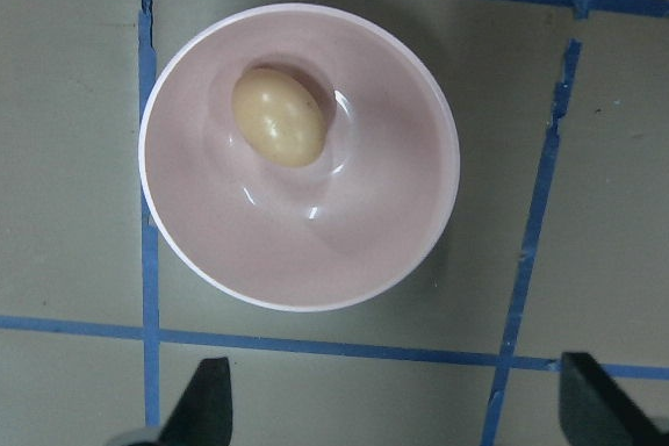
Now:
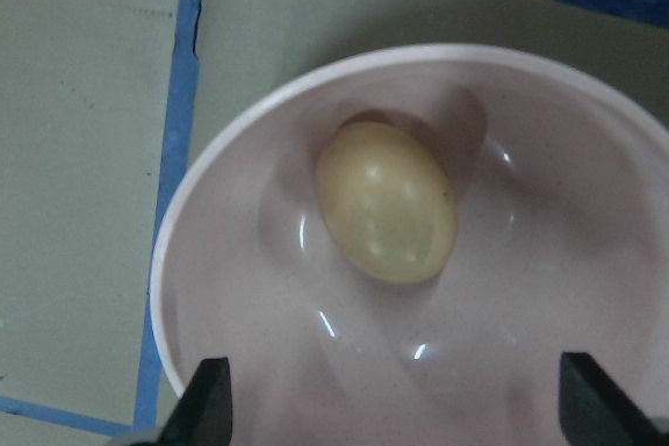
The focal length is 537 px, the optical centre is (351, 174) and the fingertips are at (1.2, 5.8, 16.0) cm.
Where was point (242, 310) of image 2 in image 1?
[201, 201]
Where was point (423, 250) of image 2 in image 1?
[305, 144]
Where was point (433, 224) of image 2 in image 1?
[308, 126]
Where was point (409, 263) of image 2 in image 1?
[298, 154]
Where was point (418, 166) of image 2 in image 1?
[293, 91]
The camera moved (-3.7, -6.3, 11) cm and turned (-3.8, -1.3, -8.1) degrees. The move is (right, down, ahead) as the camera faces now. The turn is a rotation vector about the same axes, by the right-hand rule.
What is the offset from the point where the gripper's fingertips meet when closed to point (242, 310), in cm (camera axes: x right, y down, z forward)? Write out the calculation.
Match in image 1: (201, 201)
Lens distortion: small
Without the rotation = (201, 201) rotated by (3.8, 1.3, 8.1) degrees = (214, 145)
Shift in y = 145 - 310 = -165 px
Pixels from centre = 145 - 174 = -29 px
Depth = (focal length * move down - pixels from centre * move ahead) / shift = (537 * (-6.3) - (-29) * 11) / (-165) = (-3383.1 - (-319)) / (-165) = -3064.1 / (-165) = 18.6 cm
Right of the camera = (x - centre x) * depth / focal length = (242 - 351) * 18.6 / 537 = -3.8 cm
Down from the camera = (y - centre y) * depth / focal length = (310 - 174) * 18.6 / 537 = 4.7 cm
From the fingertips = (right, down, depth) - fingertips = (-3.8, 4.7, 18.6) - (1.2, 5.8, 16.0) = (-5.0, -1.1, 2.6) cm
If I closed now, would that point be between the fingertips? no
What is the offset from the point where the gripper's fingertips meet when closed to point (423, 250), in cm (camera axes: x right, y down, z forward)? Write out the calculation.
Match in image 1: (305, 144)
Lens distortion: small
Without the rotation = (305, 144) rotated by (3.8, 1.3, 8.1) degrees = (324, 103)
Shift in y = 103 - 250 = -147 px
Pixels from centre = 103 - 174 = -71 px
Depth = (focal length * move down - pixels from centre * move ahead) / shift = (537 * (-6.3) - (-71) * 11) / (-147) = (-3383.1 - (-781)) / (-147) = -2602.1 / (-147) = 17.7 cm
Right of the camera = (x - centre x) * depth / focal length = (423 - 351) * 17.7 / 537 = 2.4 cm
Down from the camera = (y - centre y) * depth / focal length = (250 - 174) * 17.7 / 537 = 2.5 cm
From the fingertips = (right, down, depth) - fingertips = (2.4, 2.5, 17.7) - (1.2, 5.8, 16.0) = (1.2, -3.3, 1.7) cm
If I closed now, would that point be between the fingertips? no
